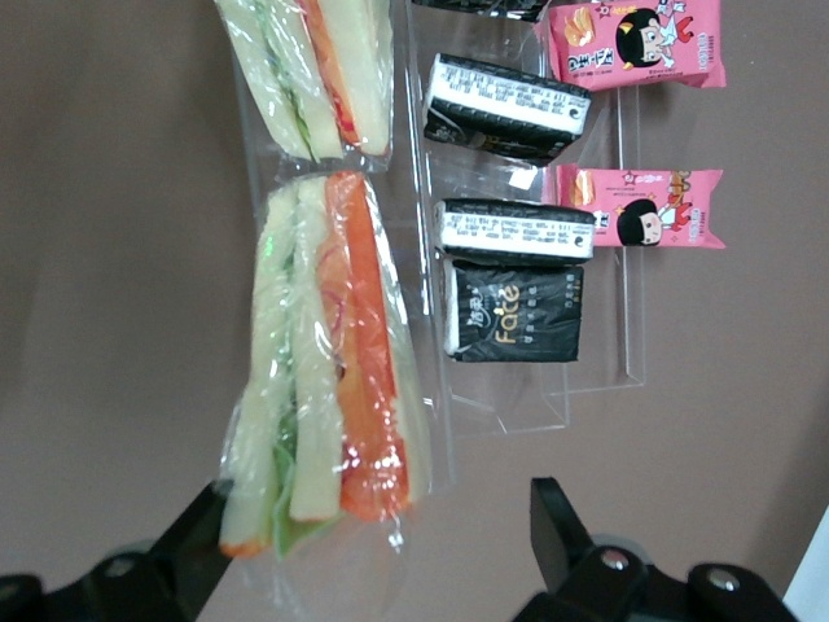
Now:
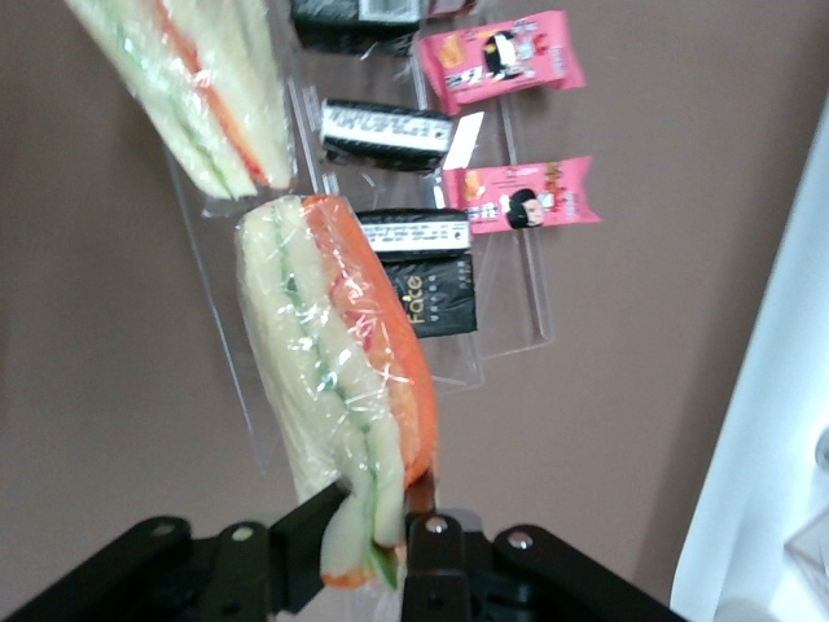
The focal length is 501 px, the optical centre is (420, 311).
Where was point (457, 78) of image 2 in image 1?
[583, 59]
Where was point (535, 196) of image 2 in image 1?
[655, 209]
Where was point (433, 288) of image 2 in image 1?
[532, 303]
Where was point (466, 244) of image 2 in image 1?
[587, 253]
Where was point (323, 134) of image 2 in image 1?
[431, 95]
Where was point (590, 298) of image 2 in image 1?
[689, 338]
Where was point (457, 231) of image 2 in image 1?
[579, 235]
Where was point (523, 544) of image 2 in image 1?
on the gripper
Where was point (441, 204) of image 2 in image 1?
[543, 205]
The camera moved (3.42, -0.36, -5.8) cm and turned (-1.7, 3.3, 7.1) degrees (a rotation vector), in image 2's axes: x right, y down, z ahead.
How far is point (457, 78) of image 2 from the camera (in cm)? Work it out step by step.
Same point in image 1: (583, 59)
Lens distortion: small
With the camera's turn undone = (583, 59) rotated by (1.7, -3.3, -7.1) degrees = (521, 28)
Disparity in x = 521 - 457 = 64 px
Pixels from centre = 521 - 420 = 101 px
Depth = (focal length * move right - pixels from centre * move ahead) / disparity = (501 * 3.42 - 101 * (-5.8)) / 64 = (1713.42 - (-585.8)) / 64 = 2299.22 / 64 = 35.9 cm
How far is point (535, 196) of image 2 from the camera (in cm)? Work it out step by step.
Same point in image 1: (655, 209)
Lens distortion: small
With the camera's turn undone = (655, 209) rotated by (1.7, -3.3, -7.1) degrees = (607, 170)
Disparity in x = 607 - 535 = 72 px
Pixels from centre = 607 - 420 = 187 px
Depth = (focal length * move right - pixels from centre * move ahead) / disparity = (501 * 3.42 - 187 * (-5.8)) / 72 = (1713.42 - (-1084.6)) / 72 = 2798.02 / 72 = 38.9 cm
